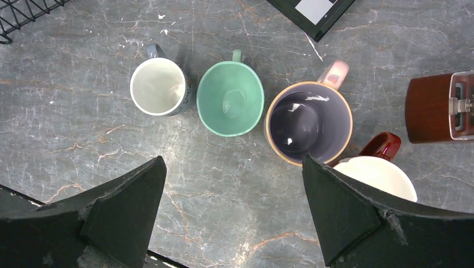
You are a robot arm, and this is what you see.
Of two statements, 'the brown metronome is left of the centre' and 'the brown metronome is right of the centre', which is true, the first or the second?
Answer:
the second
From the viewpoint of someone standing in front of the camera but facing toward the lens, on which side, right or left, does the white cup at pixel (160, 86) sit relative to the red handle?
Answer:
right
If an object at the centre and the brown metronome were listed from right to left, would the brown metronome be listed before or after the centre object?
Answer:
before
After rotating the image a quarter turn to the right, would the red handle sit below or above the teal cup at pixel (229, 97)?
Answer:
below
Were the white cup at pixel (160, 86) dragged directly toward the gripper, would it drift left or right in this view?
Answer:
right
